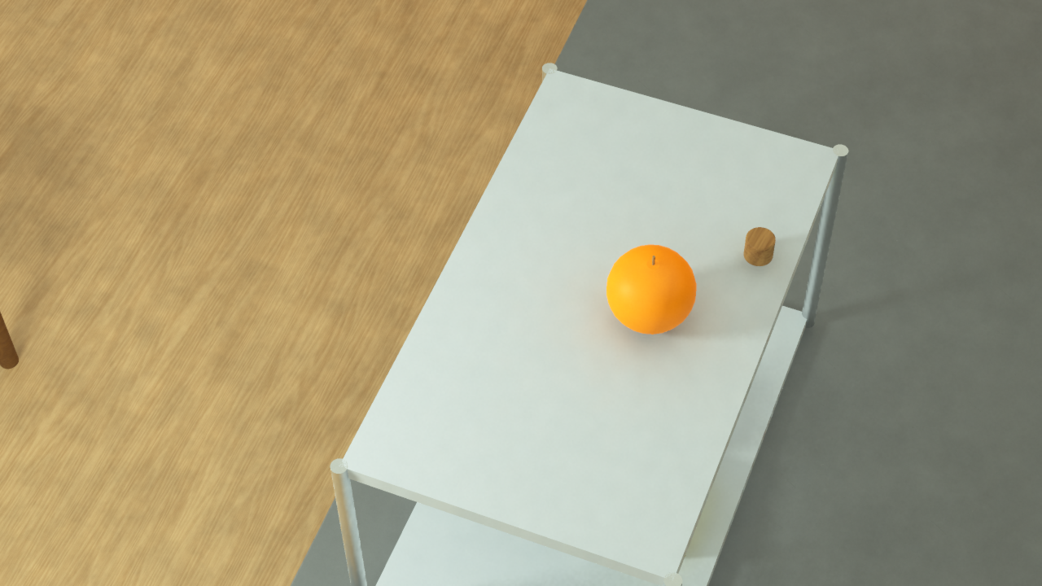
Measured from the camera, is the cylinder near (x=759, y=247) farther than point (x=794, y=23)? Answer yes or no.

no

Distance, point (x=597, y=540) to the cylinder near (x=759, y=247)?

The distance is about 0.32 meters.

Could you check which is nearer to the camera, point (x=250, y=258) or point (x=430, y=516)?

That would be point (x=430, y=516).

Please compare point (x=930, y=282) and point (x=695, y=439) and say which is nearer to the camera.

Point (x=695, y=439), it seems.

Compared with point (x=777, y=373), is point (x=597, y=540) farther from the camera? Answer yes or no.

no

